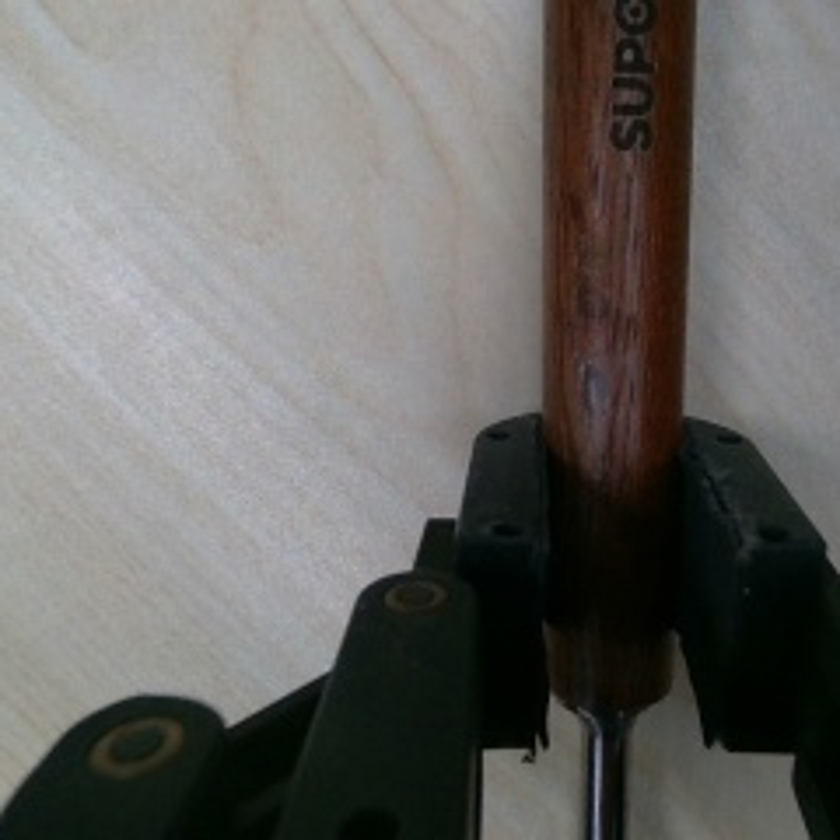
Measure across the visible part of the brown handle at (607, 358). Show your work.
Real size ≈ 1.5 cm
Endpoints: (544, 358), (684, 358)
Size in pixels = 684 - 544 = 140 px
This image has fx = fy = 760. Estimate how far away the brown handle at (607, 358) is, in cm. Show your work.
Distance from the camera = focal length * real size / size in pixels = 760 * 1.5 / 140 = 8.1 cm
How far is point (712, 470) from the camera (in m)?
0.077
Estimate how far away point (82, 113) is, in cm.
10.3
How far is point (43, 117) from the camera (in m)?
0.103
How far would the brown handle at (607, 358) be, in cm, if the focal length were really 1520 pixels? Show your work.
Distance from the camera = focal length * real size / size in pixels = 1520 * 1.5 / 140 = 16.3 cm
